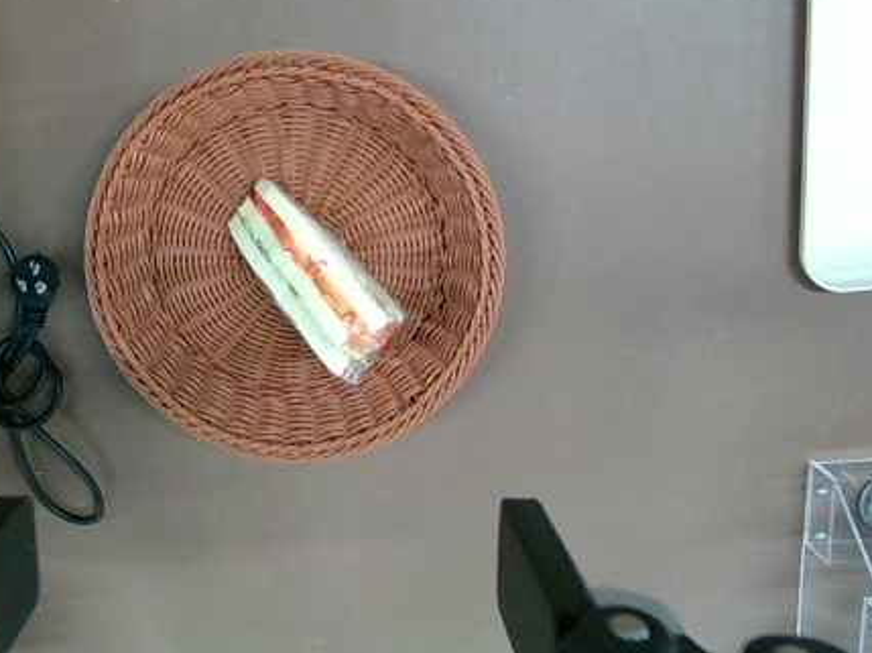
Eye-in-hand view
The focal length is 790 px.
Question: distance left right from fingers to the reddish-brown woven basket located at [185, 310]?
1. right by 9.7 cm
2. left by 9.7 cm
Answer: 2. left by 9.7 cm

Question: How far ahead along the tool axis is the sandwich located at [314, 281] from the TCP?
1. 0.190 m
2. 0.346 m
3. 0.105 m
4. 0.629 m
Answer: 2. 0.346 m

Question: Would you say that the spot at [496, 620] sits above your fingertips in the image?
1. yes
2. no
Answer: 2. no

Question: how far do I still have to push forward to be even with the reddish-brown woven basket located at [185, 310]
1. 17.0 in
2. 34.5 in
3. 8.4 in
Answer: 1. 17.0 in

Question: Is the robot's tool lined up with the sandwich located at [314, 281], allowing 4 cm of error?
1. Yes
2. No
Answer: 1. Yes

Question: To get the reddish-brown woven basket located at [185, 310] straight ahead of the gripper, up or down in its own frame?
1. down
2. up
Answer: 1. down

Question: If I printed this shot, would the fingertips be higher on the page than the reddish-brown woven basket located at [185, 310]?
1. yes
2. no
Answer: 2. no

